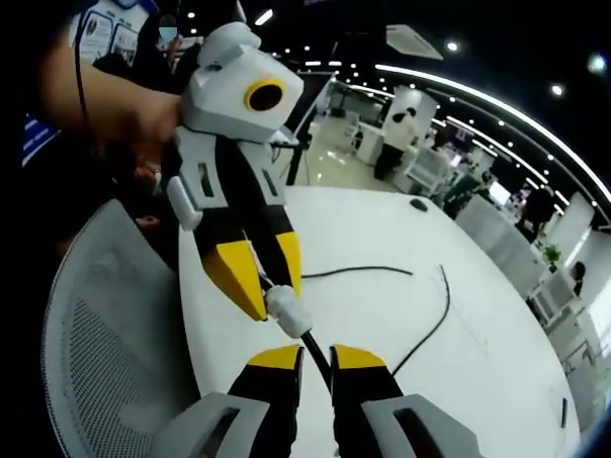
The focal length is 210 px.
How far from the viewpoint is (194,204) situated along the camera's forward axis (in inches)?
4.61

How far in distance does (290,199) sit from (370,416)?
0.599 meters

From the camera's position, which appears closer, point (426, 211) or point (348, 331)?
point (348, 331)

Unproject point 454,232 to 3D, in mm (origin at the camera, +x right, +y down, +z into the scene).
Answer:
(717, 3, 852)

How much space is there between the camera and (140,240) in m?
0.266

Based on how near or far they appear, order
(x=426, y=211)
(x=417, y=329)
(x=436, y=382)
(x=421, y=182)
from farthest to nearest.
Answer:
1. (x=421, y=182)
2. (x=426, y=211)
3. (x=417, y=329)
4. (x=436, y=382)

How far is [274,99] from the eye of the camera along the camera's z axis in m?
0.132

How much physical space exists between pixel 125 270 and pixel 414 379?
1.588 ft

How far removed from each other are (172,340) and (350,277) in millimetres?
354

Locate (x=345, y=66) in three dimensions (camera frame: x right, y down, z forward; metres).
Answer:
(1.108, -4.686, 4.745)

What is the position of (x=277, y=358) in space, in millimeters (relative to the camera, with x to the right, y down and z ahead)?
(-12, 57, 81)

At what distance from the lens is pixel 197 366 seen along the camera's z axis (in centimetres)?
21.4

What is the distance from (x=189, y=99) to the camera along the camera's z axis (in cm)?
11.2

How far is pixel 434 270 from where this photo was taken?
0.542 meters

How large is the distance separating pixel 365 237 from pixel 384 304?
22.0 cm

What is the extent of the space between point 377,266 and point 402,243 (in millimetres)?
181

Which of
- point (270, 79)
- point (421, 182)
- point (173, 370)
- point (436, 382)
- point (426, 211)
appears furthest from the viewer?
point (421, 182)

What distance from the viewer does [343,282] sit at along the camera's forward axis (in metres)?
0.415

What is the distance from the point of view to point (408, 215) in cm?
79.3

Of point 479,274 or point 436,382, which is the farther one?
point 479,274

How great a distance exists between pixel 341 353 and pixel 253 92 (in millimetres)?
164

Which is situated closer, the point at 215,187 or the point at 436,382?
the point at 215,187

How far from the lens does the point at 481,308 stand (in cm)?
45.7
